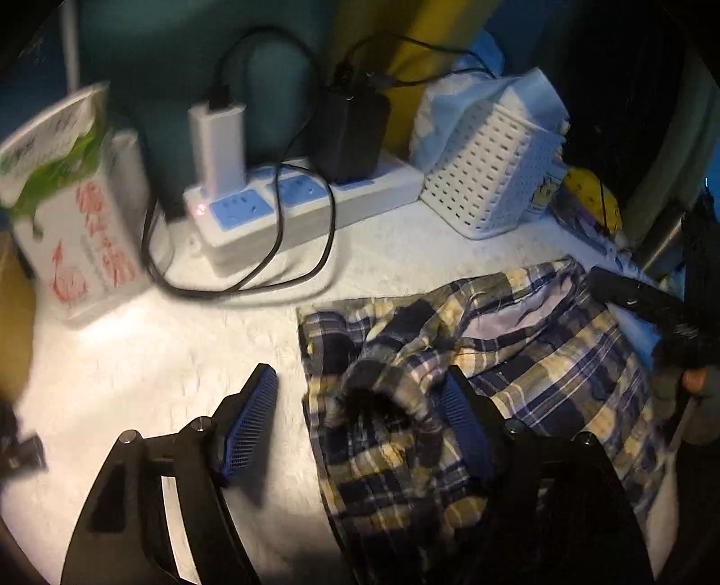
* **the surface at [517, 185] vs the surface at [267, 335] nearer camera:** The surface at [267, 335]
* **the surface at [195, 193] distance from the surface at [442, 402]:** 19 cm
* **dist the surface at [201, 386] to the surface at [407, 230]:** 17 cm
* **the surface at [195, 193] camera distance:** 15 cm
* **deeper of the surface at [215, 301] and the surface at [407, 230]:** The surface at [407, 230]
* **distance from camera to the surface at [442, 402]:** 10 cm
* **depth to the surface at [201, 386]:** 11 cm
